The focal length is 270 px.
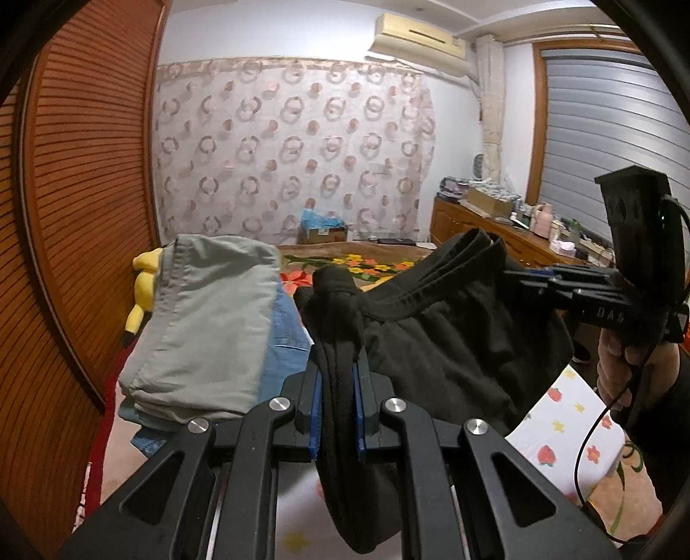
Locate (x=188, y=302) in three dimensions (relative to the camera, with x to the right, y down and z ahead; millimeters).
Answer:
(-142, 12, 222)

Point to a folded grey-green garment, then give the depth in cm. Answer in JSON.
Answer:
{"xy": [207, 328], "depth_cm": 20.5}

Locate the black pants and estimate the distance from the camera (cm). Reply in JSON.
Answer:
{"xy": [453, 345], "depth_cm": 15.4}

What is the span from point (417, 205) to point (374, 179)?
426 mm

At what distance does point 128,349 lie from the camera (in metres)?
0.587

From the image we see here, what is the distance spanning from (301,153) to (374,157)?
54.5 cm

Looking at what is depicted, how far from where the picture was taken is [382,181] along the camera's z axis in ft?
6.259

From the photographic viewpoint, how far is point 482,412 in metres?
0.125

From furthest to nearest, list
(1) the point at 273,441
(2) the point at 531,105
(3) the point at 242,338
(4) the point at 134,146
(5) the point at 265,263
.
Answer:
(2) the point at 531,105 → (4) the point at 134,146 → (5) the point at 265,263 → (3) the point at 242,338 → (1) the point at 273,441

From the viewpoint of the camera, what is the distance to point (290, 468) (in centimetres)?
21.8

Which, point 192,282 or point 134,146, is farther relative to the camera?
point 134,146

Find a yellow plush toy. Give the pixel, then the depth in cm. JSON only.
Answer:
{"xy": [145, 284], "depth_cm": 68.5}

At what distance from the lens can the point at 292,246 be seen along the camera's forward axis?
4.373 ft

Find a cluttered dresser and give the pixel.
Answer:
(496, 228)

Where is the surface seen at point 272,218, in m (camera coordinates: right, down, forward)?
(-0.486, -0.521, 1.851)

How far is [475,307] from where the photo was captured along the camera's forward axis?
0.162 meters

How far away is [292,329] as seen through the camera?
24.3 cm

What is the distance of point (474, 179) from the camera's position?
1.941 m

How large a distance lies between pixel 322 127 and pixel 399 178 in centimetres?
71.5

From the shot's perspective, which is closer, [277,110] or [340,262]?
[340,262]

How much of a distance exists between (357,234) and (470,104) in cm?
160.1
